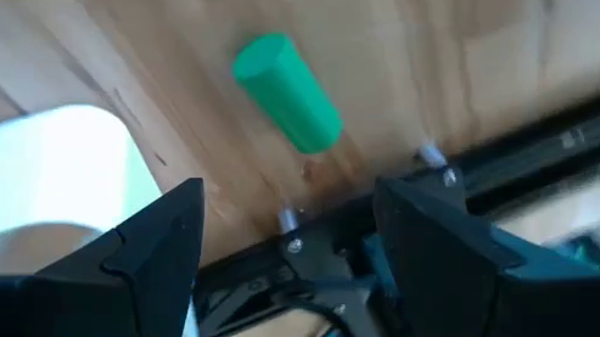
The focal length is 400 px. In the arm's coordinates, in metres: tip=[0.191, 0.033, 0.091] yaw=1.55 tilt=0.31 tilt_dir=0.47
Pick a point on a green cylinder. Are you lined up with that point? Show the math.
Green cylinder: pixel (286, 95)
Going straight down, the gripper lands at: (248, 42)
Offset right in the image ≈ 0.016 m
Offset up in the image ≈ -0.021 m
Image right, in the arm's axes = (cos(yaw), sin(yaw)) = (cos(1.55), sin(1.55)) = (0.021, 1.000)
Image up, in the arm's axes = (-sin(yaw), cos(yaw)) = (-1.000, 0.021)
Move = offset right * image right + offset up * image up = 0.016 * (0.021, 1.000) + (-0.021) * (-1.000, 0.021) = (0.021, 0.016) m
Goal = tip + move = (0.191, 0.033) + (0.021, 0.016) = (0.212, 0.049) m
Distance to move = sqrt(0.021^2 + 0.016^2) = 0.026 m
Lined up (within 0.02 m)? 0.026 >= 0.02, so no
